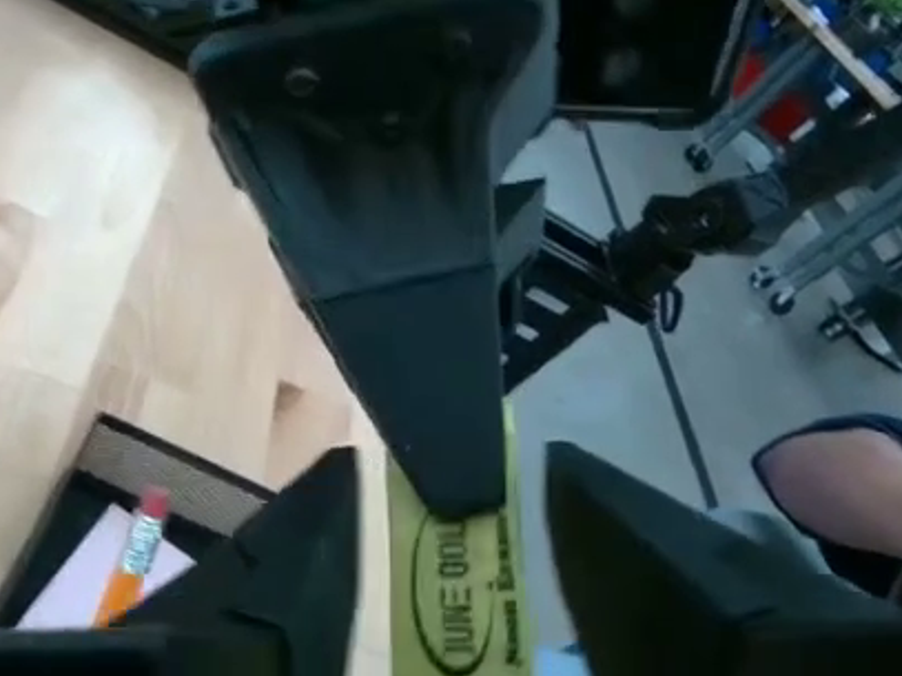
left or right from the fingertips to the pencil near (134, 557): left
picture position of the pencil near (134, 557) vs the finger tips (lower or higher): lower
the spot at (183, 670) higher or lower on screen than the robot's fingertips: lower
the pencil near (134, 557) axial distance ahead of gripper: 1.6 inches
